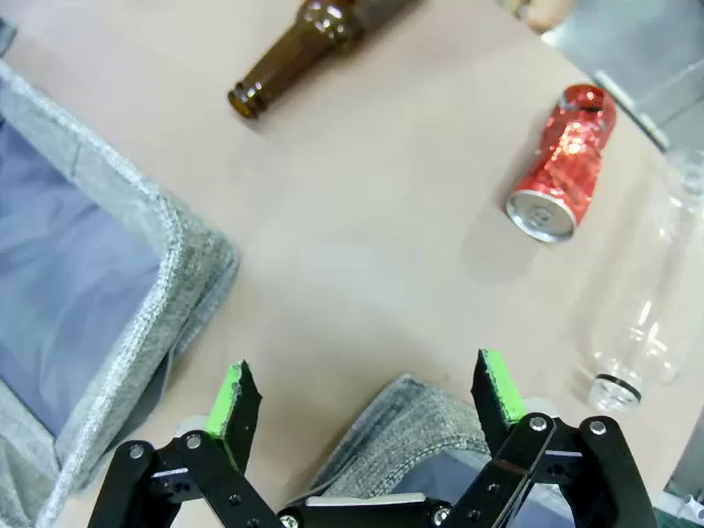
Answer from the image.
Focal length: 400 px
Question: what's the real distance the red can located at 561,165 to the spot at pixel 524,98
[millimeters] Format: JSON
Answer: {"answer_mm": 88}

Question: What is the direct line distance between the spot at pixel 226,180 and the spot at pixel 469,301? [millimeters] Format: JSON
Answer: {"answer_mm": 179}

Question: Measure the straight-line distance from the spot at pixel 370,152 to the spot at pixel 120,65. [millimeters] Format: JSON
Answer: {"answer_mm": 208}

Question: I'm wondering how far the spot at pixel 209,332 is from the spot at pixel 403,249. [millimeters] Format: JSON
Answer: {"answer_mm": 134}

Question: What distance is the red can located at 561,165 from the camera at? [millimeters] Format: JSON
Answer: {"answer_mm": 231}

Question: distance camera the spot at pixel 209,332
[millimeters] Format: JSON
Answer: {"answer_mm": 237}

Question: Work out how far the spot at pixel 370,152 is from the camera's viewpoint. [millimeters] Format: JSON
Answer: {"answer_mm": 261}

